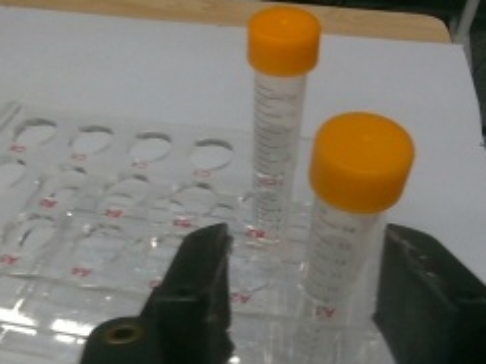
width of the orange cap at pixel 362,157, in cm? 2.0 cm
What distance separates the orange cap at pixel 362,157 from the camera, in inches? 3.6 in
